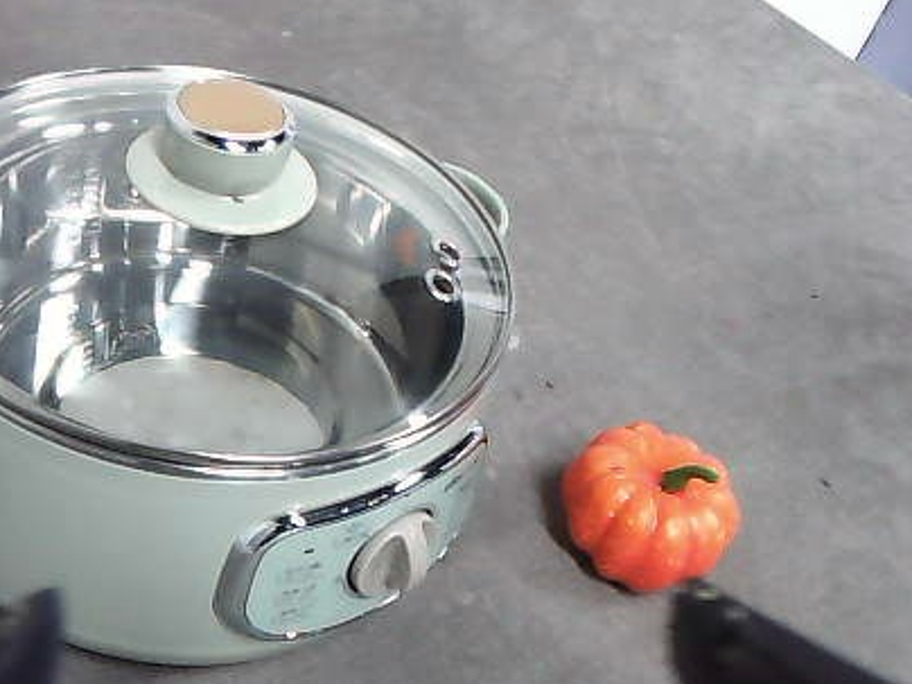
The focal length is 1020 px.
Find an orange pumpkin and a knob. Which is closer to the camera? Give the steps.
Orange pumpkin: pixel (653, 511), depth ≈ 47.5 cm
Knob: pixel (396, 556), depth ≈ 38.0 cm
Compare the depths: 38.0 < 47.5
Closer: knob
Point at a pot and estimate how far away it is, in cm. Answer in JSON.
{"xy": [190, 317], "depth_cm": 52.1}
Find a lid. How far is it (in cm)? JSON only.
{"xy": [181, 267], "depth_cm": 50.1}
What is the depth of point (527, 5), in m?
0.977
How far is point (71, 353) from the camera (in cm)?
49.9
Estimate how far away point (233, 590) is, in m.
0.359
